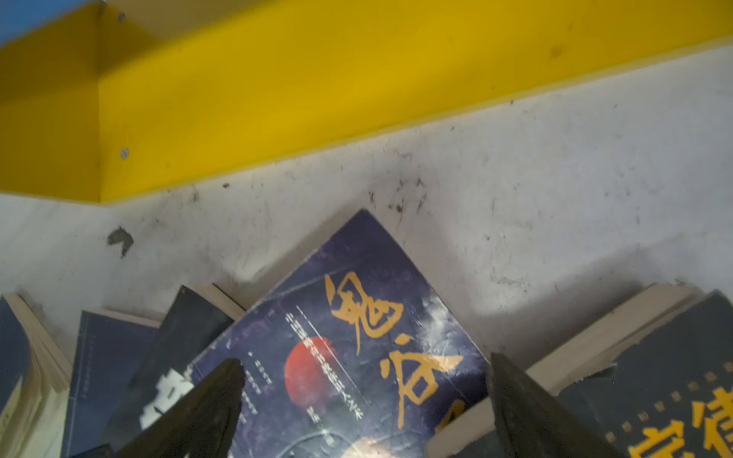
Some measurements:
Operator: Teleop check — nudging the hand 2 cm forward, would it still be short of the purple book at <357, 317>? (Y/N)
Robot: Y
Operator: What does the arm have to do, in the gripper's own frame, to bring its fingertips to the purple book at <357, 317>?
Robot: 0.1 cm to the left, 2.7 cm down, 4.9 cm forward
